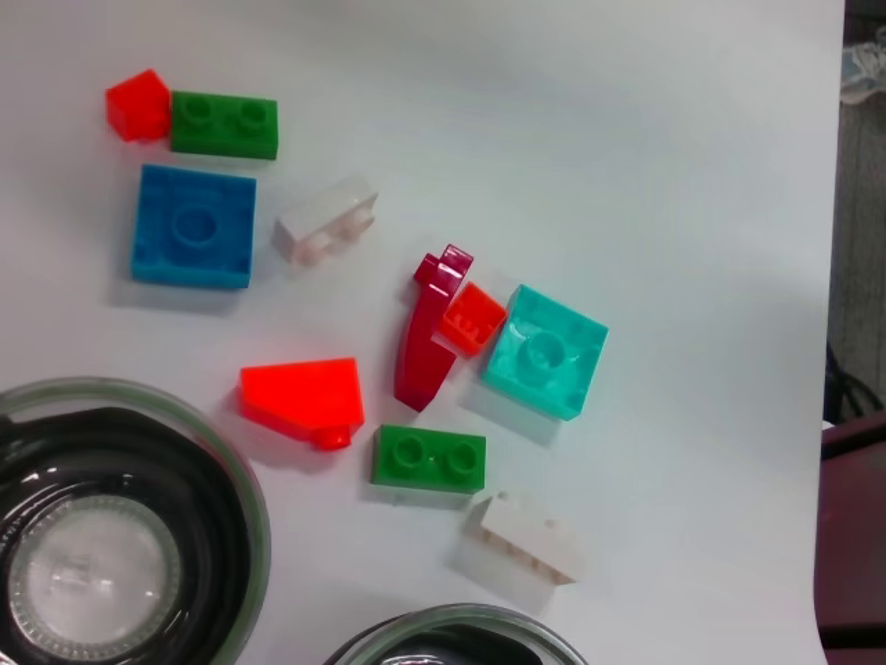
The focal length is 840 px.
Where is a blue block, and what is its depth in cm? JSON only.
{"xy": [195, 215], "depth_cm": 24.3}
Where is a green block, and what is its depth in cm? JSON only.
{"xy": [226, 125], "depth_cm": 25.6}
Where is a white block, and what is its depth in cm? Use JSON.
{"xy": [337, 215], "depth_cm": 25.1}
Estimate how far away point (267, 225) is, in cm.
25.9
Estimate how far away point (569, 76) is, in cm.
31.1
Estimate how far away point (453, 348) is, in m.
0.26
